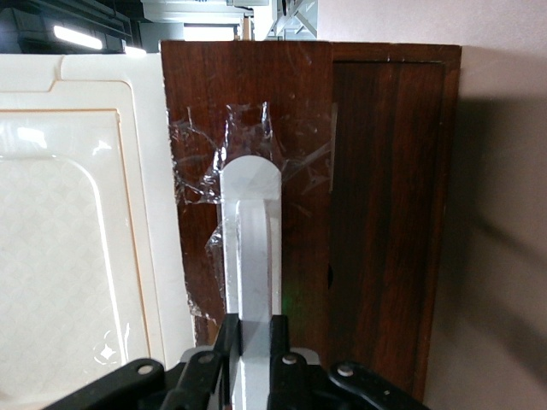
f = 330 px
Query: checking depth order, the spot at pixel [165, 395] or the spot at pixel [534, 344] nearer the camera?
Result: The spot at pixel [165, 395].
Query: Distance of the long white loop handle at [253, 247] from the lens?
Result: Close to 14.3 centimeters.
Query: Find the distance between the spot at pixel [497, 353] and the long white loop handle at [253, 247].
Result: Straight line: 19.5 centimeters.
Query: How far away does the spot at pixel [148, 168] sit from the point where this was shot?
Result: Roughly 24.7 centimeters.
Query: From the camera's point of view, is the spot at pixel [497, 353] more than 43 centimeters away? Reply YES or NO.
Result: NO
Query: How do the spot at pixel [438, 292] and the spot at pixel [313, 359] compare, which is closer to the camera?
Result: It looks like the spot at pixel [313, 359] is nearer.
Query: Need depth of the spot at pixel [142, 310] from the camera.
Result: Close to 27.6 centimeters.
